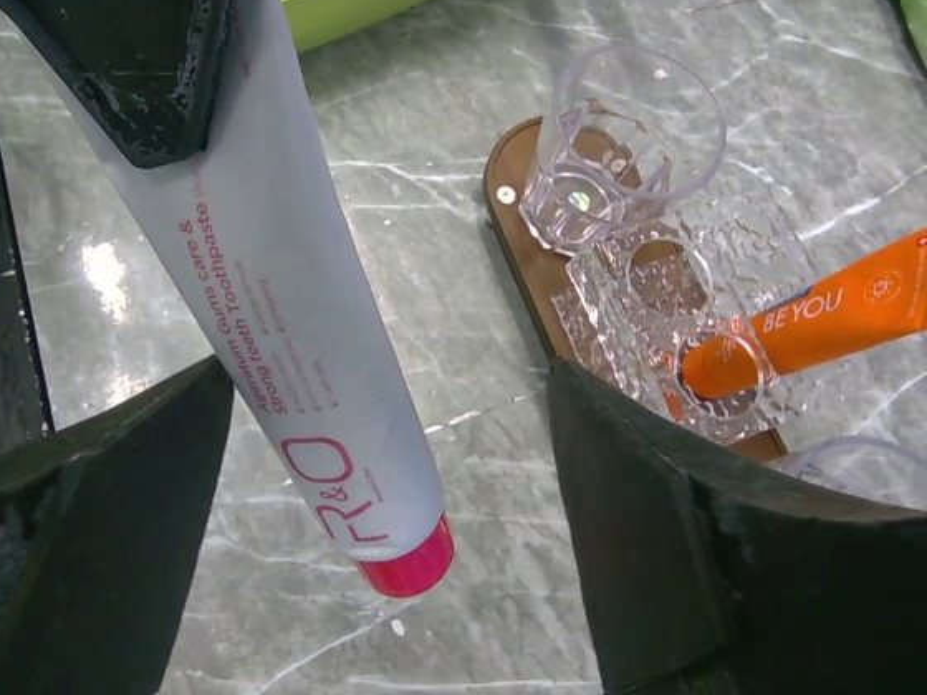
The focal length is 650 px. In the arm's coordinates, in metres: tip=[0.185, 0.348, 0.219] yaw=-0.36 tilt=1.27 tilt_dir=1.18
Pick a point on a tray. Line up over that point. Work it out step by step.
Tray: at (517, 232)
Where the gripper would land: (386, 375)
Error right in the picture ≈ 0.082 m
Error up in the picture ≈ 0.136 m
Picture right, in the arm's axes = (cos(yaw), sin(yaw)) = (cos(-0.36), sin(-0.36)) = (0.936, -0.352)
Picture up, in the arm's axes = (-sin(yaw), cos(yaw)) = (0.352, 0.936)
Move = error right × picture right + error up × picture up = 0.082 × (0.936, -0.352) + 0.136 × (0.352, 0.936) = (0.125, 0.098) m
Target = tip + move = (0.185, 0.348) + (0.125, 0.098) = (0.310, 0.446) m
Length of the move = √(0.125² + 0.098²) = 0.159 m
Lined up to begin with (within 0.02 m)? 0.159 ≥ 0.02, so no
